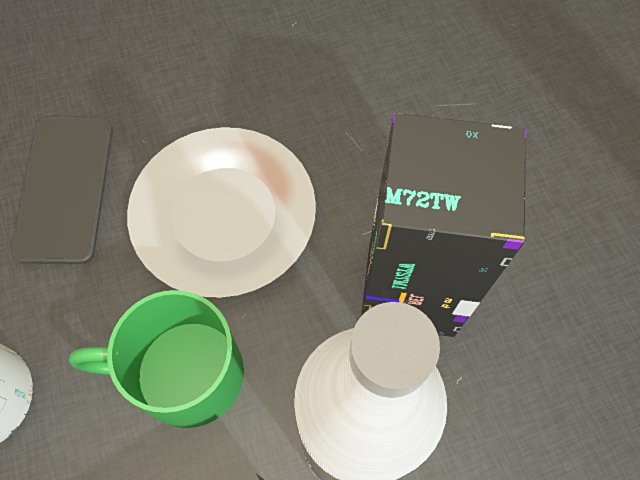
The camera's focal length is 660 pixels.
Q: Let me know the depth of the plate at column 221, row 212. Answer in millimeters. Format: JSON
A: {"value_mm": 571}
Q: Find the distance between the bottle at column 372, row 398 and the box at column 446, row 216. Answer in millimeters. Format: JSON
A: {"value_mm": 141}
Q: Between pixel column 501, row 5 and the mug at column 171, row 359, which is nearer the lens? Format: JSON
A: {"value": "mug at column 171, row 359"}
Q: Could you estimate how far pixel column 189, row 206 is from the camera (millimeters)? Format: JSON
A: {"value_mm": 573}
Q: Along the viewing direction, how far away is the box at column 446, row 216 (millimeters)? Format: JSON
A: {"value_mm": 356}
